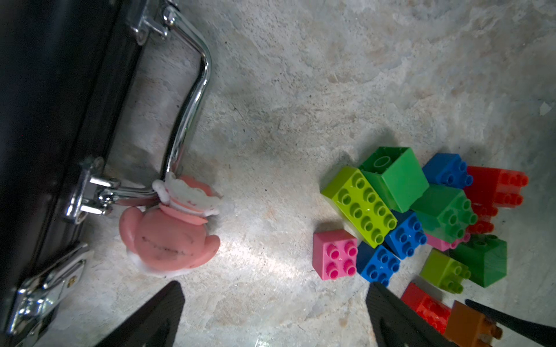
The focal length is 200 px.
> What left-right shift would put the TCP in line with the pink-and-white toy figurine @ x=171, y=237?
Left: 5.8 cm
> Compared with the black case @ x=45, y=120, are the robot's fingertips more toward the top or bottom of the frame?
Bottom
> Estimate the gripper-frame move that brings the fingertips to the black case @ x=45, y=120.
Left: 8.4 cm / up: 7.3 cm / forward: 1.0 cm
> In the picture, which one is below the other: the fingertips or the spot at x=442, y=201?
The fingertips
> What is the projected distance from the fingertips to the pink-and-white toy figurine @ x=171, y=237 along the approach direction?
Around 2.2 cm
